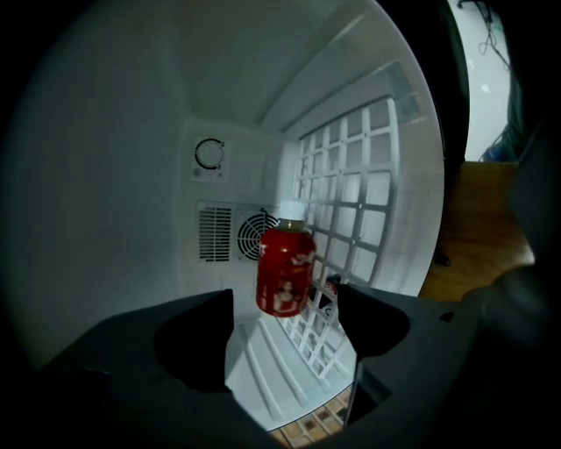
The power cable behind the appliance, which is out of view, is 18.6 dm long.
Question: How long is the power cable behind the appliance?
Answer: The power cable is 18.6 dm long.

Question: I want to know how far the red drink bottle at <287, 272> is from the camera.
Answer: 5.1 in

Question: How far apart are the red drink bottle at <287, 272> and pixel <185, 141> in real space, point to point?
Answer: 8.8 in

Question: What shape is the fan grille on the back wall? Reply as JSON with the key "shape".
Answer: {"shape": "round"}

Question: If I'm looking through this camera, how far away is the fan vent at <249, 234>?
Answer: 8.4 in

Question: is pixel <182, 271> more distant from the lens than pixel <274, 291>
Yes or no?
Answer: yes

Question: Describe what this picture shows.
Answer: A dark two-fingered gripper is at a red bottle with a white cap inside a white compartment with vents and white grid racks.

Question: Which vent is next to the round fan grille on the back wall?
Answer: The rectangular slatted vent

